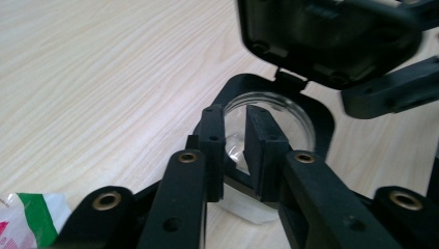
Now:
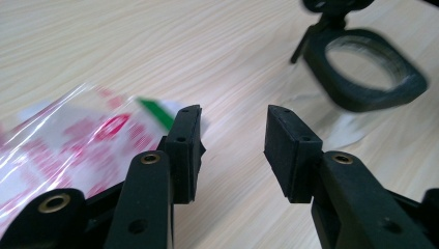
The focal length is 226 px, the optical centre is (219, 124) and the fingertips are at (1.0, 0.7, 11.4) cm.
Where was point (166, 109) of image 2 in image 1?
[49, 210]
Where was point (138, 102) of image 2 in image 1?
[18, 201]
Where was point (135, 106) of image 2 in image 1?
[13, 209]
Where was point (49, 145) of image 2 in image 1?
out of view
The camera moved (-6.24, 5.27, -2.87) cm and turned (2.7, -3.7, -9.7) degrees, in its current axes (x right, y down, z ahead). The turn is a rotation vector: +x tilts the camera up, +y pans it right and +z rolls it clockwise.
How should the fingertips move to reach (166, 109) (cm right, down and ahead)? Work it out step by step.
Same point in image 1: (49, 210)
Lens distortion: small
Corrected for the turn = (49, 210) rotated by (-2.7, 3.7, 9.7) degrees = (56, 190)
Shift in x = 56 - 166 = -110 px
Pixels from centre = 56 - 219 = -163 px
Depth = (focal length * move right - pixels from centre * move ahead) / shift = (226 * (-6.24) - (-163) * (-2.87)) / (-110) = (-1410.24 - 467.81) / (-110) = -1878.05 / (-110) = 17.1 cm
Right of the camera = (x - centre x) * depth / focal length = (166 - 219) * 17.1 / 226 = -4.0 cm
Down from the camera = (y - centre y) * depth / focal length = (109 - 124) * 17.1 / 226 = -1.1 cm
Offset = (right, down, depth) - fingertips = (-4.0, -1.1, 17.1) - (1.0, 0.7, 11.4) = (-5.0, -1.8, 5.7) cm
If I closed now, would that point be between the fingertips? no
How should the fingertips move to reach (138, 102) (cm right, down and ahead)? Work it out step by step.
Same point in image 1: (18, 201)
Lens distortion: small
Corrected for the turn = (18, 201) rotated by (-2.7, 3.7, 9.7) degrees = (30, 176)
Shift in x = 30 - 138 = -108 px
Pixels from centre = 30 - 219 = -189 px
Depth = (focal length * move right - pixels from centre * move ahead) / shift = (226 * (-6.24) - (-189) * (-2.87)) / (-108) = (-1410.24 - 542.43) / (-108) = -1952.67 / (-108) = 18.1 cm
Right of the camera = (x - centre x) * depth / focal length = (138 - 219) * 18.1 / 226 = -6.5 cm
Down from the camera = (y - centre y) * depth / focal length = (102 - 124) * 18.1 / 226 = -1.8 cm
Offset = (right, down, depth) - fingertips = (-6.5, -1.8, 18.1) - (1.0, 0.7, 11.4) = (-7.5, -2.5, 6.7) cm
If I closed now, would that point be between the fingertips? no
